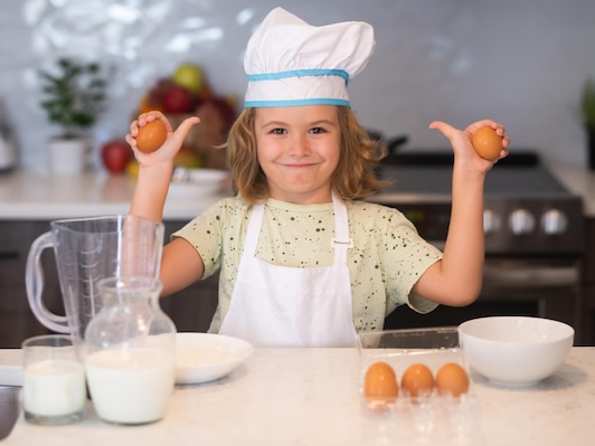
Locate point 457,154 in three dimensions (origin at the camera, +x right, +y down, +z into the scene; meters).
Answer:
(0.25, -0.11, 1.65)

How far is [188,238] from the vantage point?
1.88 m

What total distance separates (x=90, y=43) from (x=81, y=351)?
228cm

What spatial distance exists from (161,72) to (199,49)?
14 cm

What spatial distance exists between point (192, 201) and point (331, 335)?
113 centimetres

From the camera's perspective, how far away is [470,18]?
132 inches

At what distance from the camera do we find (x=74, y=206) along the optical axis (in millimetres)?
2791

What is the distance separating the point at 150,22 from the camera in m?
3.38

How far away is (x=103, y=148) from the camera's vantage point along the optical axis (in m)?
3.35

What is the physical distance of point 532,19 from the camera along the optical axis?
11.0 ft

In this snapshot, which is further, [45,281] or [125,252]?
[45,281]

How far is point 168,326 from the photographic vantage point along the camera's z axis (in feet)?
4.15

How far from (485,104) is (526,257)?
2.28ft

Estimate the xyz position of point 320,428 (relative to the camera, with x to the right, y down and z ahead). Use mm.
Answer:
(28, 247, 1258)

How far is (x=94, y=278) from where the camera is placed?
1.32 m

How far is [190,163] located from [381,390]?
1.98 meters

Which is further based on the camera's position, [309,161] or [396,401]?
[309,161]

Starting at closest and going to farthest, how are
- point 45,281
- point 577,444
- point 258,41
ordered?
1. point 577,444
2. point 258,41
3. point 45,281

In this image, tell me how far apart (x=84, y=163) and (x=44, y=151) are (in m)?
0.18

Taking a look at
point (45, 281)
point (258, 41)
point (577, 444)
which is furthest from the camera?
point (45, 281)

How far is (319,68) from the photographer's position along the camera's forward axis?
1.77m

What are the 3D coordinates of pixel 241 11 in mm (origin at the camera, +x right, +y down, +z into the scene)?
(-181, -677, 3356)
